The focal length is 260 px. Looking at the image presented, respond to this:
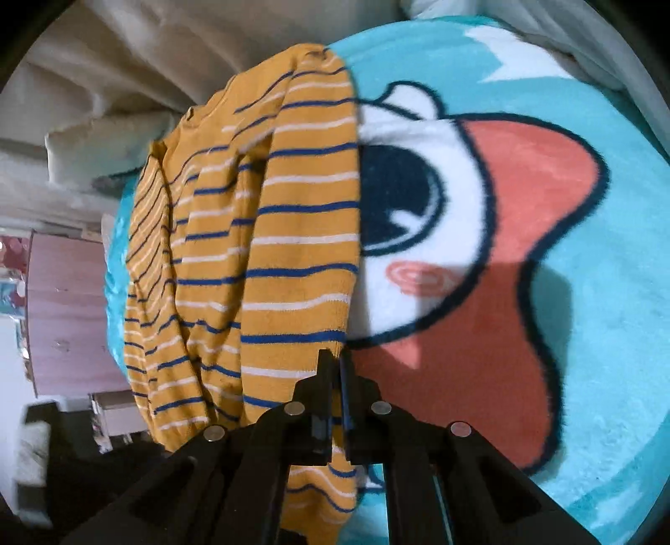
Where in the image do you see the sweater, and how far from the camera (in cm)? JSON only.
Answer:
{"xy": [268, 260], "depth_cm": 15.5}

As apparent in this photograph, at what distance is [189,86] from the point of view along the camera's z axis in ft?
0.88

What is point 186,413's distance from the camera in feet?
0.64

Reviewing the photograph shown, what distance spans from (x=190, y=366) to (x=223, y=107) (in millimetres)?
291

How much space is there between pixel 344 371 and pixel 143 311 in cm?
29.9

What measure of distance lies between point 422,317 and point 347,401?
0.06 metres

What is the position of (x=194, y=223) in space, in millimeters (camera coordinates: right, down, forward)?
(-119, -52, 199)

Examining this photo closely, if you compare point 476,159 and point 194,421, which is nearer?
point 476,159

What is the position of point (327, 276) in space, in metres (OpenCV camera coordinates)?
(-0.002, -0.004, 0.147)

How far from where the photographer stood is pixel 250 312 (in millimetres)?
159

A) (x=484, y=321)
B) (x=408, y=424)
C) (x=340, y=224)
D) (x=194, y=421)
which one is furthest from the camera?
(x=194, y=421)

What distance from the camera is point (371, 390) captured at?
0.310 ft

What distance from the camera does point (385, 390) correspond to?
135 mm

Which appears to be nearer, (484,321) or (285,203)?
(484,321)

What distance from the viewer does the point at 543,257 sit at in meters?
0.09

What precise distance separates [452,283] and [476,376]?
0.167 ft

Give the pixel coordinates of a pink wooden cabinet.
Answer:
(63, 302)

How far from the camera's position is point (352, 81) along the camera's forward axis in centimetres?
16.0

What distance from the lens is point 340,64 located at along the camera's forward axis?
0.16 m
